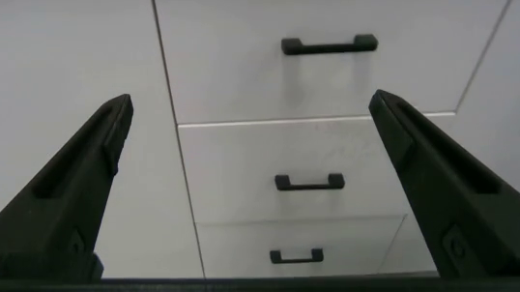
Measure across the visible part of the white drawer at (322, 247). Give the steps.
Real size ~ 35.2 cm
Edges: (202, 253), (388, 245)
Apparent size = sqrt((388 - 202)**2 + (253 - 245)**2) = 186 px
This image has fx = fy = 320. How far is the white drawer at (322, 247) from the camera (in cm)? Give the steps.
Distance from the camera = focal length * real size / apparent size = 320 * 35.2 / 186 = 60.6 cm
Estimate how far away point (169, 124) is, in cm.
39.9
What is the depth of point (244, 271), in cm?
64.0
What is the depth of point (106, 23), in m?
0.32
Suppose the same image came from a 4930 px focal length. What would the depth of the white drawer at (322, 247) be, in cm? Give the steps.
Distance from the camera = focal length * real size / apparent size = 4930 * 35.2 / 186 = 933.0 cm
